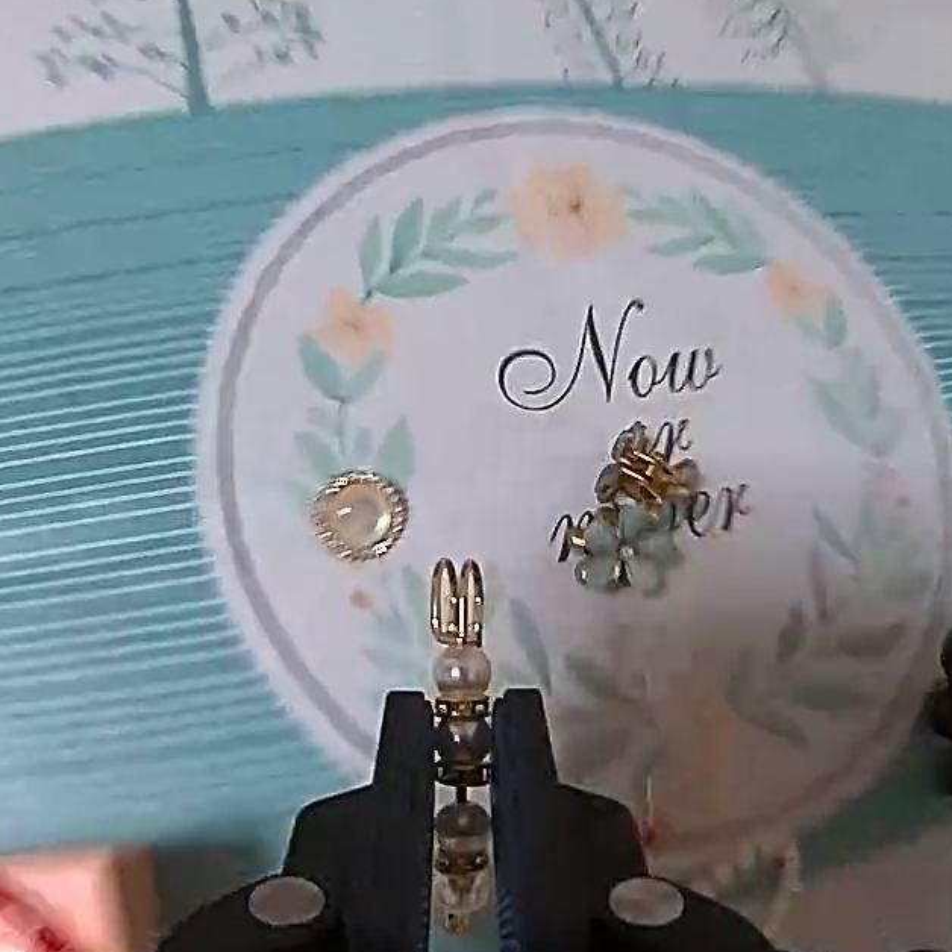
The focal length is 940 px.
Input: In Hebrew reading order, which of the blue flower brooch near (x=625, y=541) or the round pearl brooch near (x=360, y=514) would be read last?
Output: the round pearl brooch
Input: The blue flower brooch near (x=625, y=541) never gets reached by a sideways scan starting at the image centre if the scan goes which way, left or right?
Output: left
